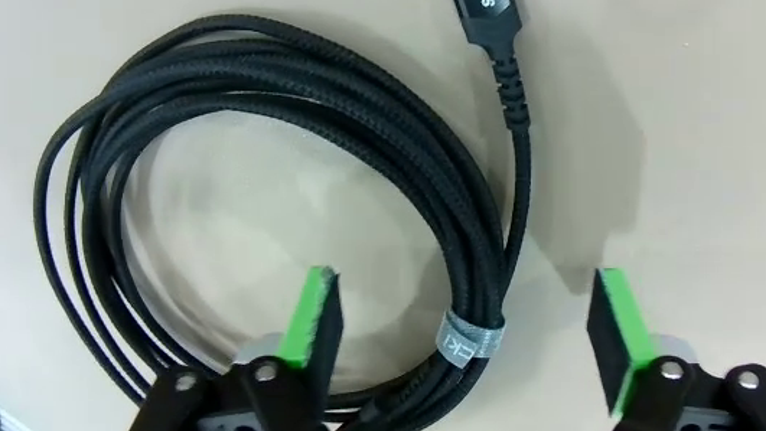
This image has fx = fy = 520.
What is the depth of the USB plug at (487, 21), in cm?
13.0
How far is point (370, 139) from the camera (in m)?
0.132
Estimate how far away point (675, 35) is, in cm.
12.8
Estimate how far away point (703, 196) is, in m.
0.144
